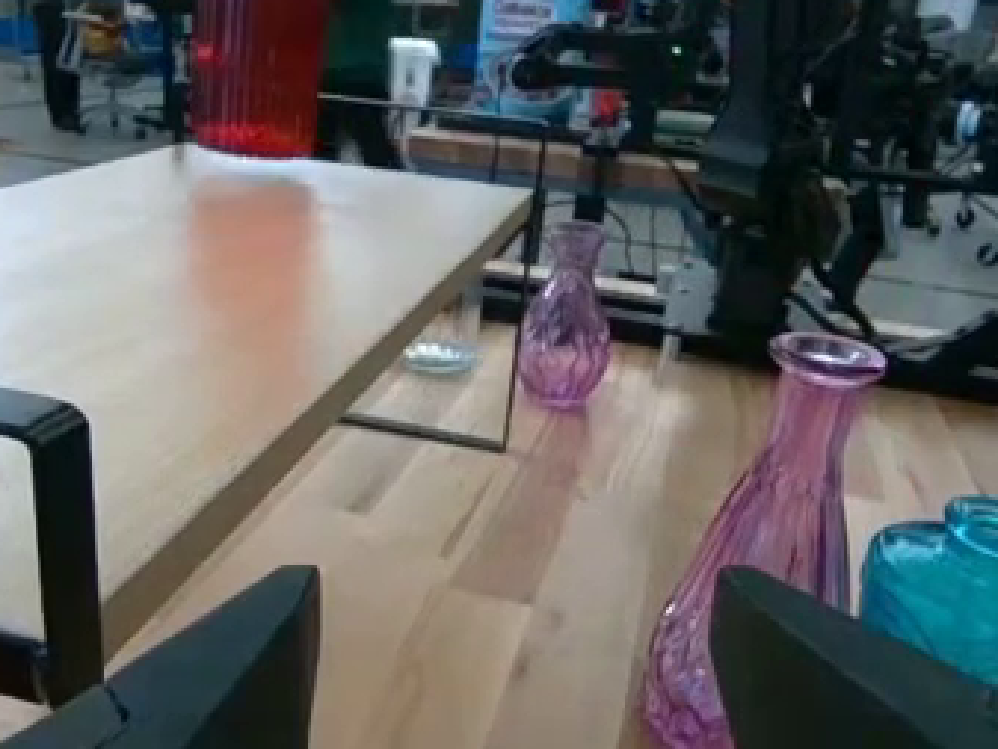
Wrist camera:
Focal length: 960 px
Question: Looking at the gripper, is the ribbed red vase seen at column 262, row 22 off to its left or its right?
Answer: Going by the photo, left.

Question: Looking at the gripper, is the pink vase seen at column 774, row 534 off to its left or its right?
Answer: Going by the photo, right.

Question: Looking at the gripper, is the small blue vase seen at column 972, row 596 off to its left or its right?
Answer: Going by the photo, right.

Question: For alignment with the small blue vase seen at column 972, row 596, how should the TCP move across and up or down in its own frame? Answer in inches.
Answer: Move 5.9 in right and 3.4 in down.

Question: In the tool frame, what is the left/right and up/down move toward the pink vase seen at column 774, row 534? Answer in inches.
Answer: It's 3.7 in right and 2.9 in down in the gripper's frame.

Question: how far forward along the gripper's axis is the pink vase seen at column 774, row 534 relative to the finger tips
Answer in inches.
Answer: Approx. 6.9 in.

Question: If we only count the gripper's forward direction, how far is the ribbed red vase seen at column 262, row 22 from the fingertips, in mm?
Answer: About 362 mm, forward only.

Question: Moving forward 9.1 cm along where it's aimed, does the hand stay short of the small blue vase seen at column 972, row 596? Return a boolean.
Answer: true

